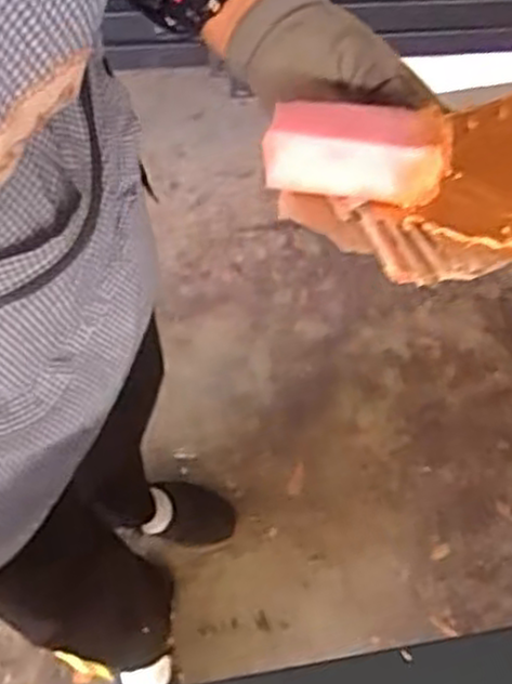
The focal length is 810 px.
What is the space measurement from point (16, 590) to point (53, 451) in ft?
0.827

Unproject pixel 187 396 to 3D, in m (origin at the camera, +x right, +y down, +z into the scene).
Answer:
(-0.119, 0.094, 1.432)

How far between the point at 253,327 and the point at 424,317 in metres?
0.316

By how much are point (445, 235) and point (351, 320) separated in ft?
3.731

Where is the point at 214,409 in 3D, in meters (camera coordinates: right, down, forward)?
(-0.071, 0.117, 1.432)

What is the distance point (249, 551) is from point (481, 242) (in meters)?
0.997

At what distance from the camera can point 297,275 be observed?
156.1 cm

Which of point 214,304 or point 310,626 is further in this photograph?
point 214,304

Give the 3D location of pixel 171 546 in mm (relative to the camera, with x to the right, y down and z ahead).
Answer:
(-130, 315, 1289)

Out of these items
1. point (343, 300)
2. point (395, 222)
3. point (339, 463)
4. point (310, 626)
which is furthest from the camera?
point (343, 300)

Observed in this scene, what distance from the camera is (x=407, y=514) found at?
1315 mm

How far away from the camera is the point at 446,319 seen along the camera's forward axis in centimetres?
148.9

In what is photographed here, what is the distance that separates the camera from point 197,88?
5.771ft

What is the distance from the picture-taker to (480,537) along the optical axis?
1302mm

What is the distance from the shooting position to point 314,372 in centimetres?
145.4

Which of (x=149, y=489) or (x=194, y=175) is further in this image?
(x=194, y=175)

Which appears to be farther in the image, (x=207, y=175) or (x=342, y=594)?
(x=207, y=175)

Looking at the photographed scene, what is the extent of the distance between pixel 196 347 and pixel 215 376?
0.234 ft

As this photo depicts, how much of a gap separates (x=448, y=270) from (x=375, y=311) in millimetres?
1161

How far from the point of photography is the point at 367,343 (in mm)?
1467

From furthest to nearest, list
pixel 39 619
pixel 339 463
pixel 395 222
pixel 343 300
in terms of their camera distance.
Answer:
1. pixel 343 300
2. pixel 339 463
3. pixel 39 619
4. pixel 395 222

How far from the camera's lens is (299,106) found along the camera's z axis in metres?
0.381

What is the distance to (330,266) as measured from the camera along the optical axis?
155.5 centimetres
